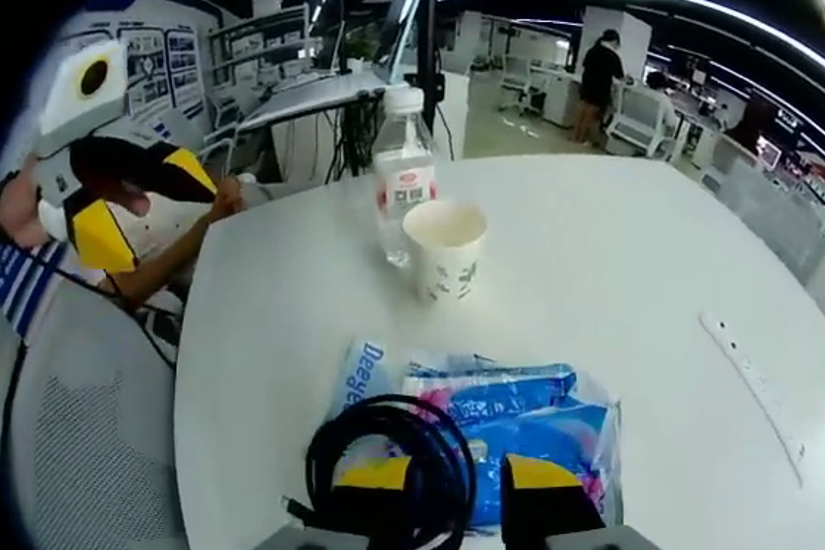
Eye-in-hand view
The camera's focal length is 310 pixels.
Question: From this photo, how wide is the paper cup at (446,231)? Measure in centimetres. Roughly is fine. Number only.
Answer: 5

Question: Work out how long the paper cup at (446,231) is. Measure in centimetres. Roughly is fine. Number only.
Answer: 9

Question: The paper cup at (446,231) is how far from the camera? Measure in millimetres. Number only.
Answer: 272

